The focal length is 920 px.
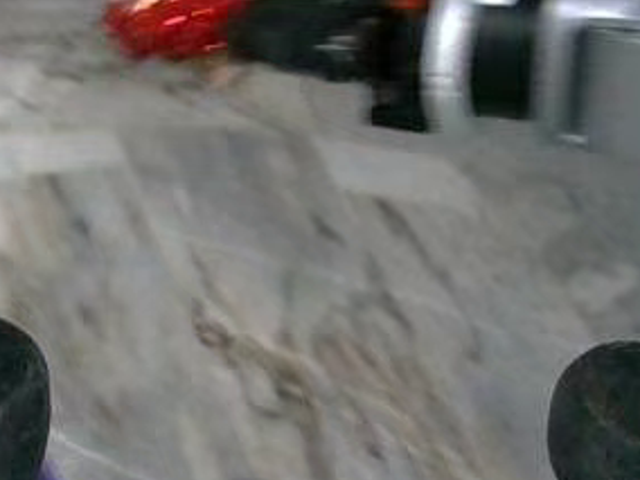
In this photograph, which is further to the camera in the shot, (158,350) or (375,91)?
(158,350)

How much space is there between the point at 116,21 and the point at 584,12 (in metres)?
0.209

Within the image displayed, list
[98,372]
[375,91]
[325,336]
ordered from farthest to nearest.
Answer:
[325,336] > [98,372] > [375,91]

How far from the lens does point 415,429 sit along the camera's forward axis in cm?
113.5

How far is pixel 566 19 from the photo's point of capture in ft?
1.009

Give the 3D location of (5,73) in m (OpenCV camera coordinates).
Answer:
(-0.412, -0.218, 1.182)

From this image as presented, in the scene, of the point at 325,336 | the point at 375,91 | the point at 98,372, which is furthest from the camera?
the point at 325,336

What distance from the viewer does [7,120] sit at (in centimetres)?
112.9

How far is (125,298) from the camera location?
104.7cm

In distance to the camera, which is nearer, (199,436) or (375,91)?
(375,91)

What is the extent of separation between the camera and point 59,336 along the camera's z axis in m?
0.974

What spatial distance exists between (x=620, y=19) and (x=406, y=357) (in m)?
0.934

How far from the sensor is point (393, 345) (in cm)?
120.7

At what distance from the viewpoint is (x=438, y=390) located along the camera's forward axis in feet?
3.918

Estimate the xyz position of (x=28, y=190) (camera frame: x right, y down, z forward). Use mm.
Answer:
(-350, -59, 1078)

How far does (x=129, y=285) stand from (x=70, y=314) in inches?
3.44

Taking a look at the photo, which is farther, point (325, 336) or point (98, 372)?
point (325, 336)

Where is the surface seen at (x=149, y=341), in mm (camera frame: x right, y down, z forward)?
(-195, 116, 1029)

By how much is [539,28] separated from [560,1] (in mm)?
11

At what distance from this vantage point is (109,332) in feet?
3.310

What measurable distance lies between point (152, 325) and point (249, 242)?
0.687 ft

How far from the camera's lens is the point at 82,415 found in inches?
36.68

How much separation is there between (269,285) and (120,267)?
19.9 cm
